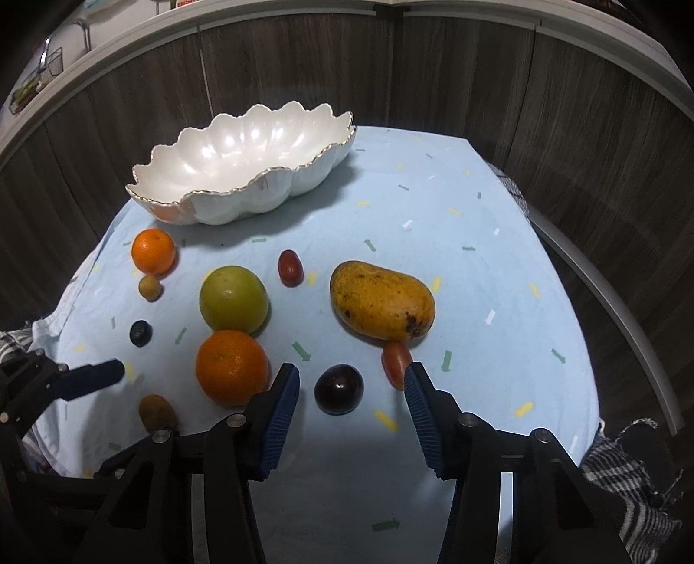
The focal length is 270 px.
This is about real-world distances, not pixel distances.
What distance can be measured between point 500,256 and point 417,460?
18.9cm

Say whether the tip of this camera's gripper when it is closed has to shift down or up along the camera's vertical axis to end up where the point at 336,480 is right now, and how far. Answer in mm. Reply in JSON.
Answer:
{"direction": "down", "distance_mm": 62}

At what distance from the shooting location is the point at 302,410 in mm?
146

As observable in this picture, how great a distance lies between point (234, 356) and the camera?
132mm

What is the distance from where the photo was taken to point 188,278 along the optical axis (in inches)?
8.21

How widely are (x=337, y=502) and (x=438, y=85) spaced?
0.65 m

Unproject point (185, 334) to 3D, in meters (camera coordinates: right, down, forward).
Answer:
(-0.125, 0.027, 0.174)

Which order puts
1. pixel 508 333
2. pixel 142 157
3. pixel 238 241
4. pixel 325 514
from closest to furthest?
pixel 325 514 → pixel 508 333 → pixel 238 241 → pixel 142 157

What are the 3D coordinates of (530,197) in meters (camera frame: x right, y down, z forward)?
(0.307, -0.173, 0.360)

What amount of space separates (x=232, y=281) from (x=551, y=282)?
0.26 meters

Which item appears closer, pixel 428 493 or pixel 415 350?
pixel 428 493

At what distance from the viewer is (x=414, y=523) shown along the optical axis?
103 mm

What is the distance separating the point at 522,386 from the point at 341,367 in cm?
12.4

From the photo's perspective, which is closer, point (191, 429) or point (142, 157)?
point (191, 429)

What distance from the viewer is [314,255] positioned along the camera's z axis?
8.76 inches

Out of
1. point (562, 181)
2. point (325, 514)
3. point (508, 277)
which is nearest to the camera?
point (325, 514)

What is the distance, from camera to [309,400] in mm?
149

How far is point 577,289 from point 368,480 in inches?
17.39

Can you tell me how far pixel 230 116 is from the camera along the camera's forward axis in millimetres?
325

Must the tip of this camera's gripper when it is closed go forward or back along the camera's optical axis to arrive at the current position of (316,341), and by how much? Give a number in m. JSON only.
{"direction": "forward", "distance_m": 0.044}

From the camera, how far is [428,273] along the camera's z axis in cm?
20.8

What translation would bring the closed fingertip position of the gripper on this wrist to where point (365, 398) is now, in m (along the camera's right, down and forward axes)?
(0.007, 0.022, 0.021)

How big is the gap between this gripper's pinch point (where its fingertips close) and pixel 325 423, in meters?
0.04

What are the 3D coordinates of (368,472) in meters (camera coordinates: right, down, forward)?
(0.009, 0.094, 0.123)

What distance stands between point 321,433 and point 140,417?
11.8cm

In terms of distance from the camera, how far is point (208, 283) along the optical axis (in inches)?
6.07
